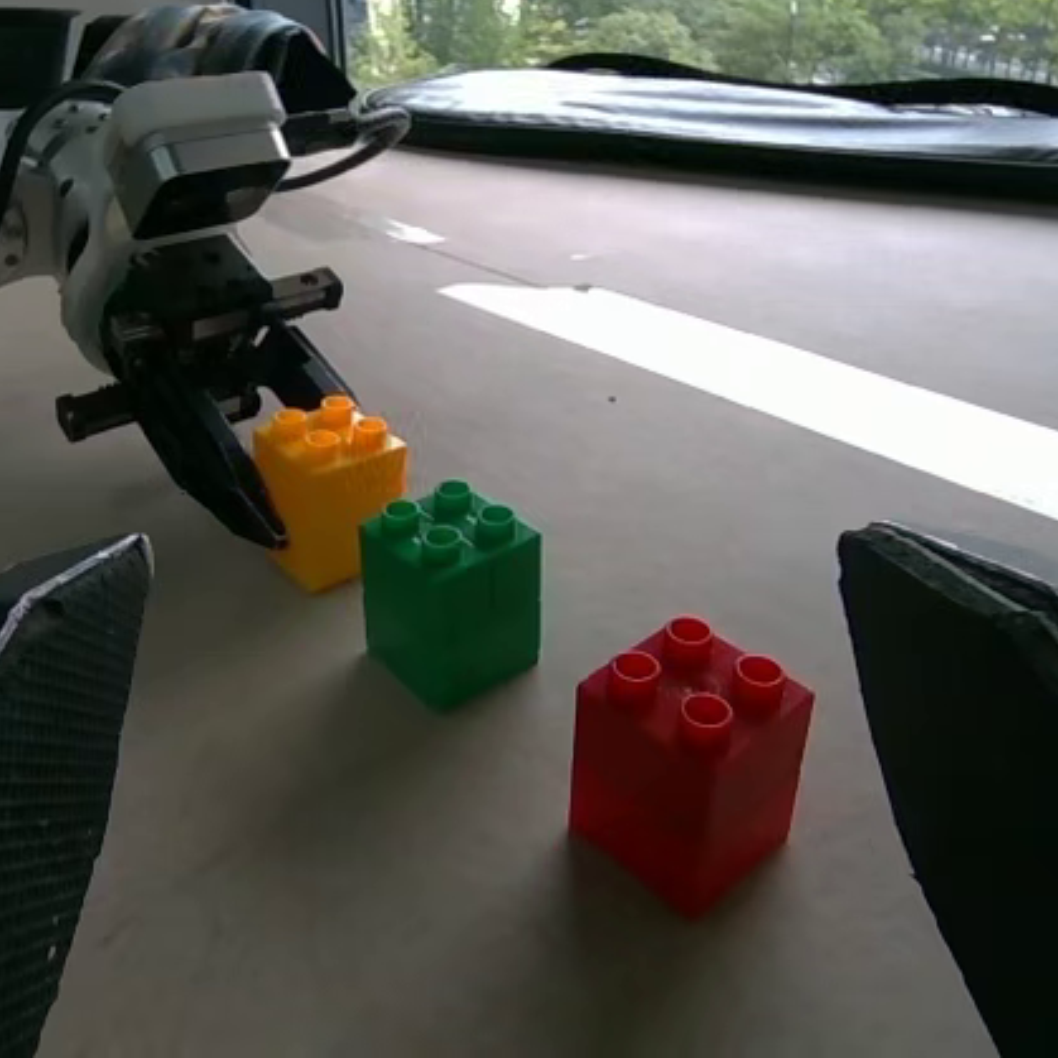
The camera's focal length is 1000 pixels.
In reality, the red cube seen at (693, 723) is 4.8 cm wide.
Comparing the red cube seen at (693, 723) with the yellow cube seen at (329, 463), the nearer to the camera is the red cube.
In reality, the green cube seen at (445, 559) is 4.2 cm wide.
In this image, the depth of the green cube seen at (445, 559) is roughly 22.0 cm.
